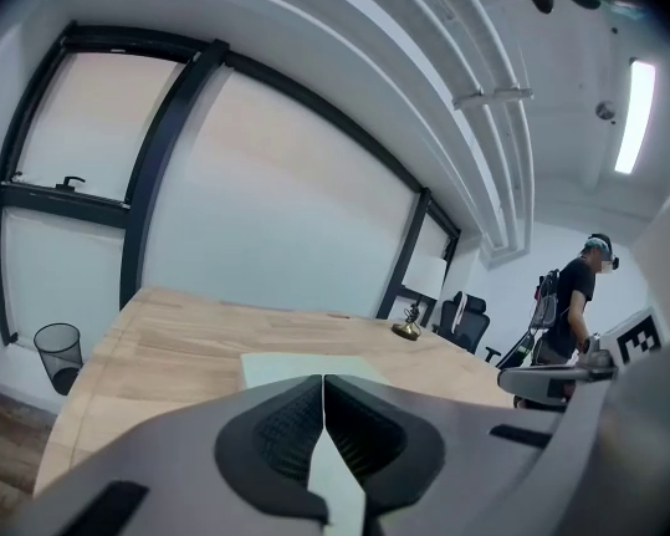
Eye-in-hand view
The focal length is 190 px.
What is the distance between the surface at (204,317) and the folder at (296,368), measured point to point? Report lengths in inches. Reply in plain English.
Roughly 10.9 inches in a straight line.

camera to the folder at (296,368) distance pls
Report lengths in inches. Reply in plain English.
That's 9.5 inches.

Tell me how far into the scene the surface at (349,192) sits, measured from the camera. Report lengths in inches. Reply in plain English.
The camera is 44.3 inches from the surface at (349,192).

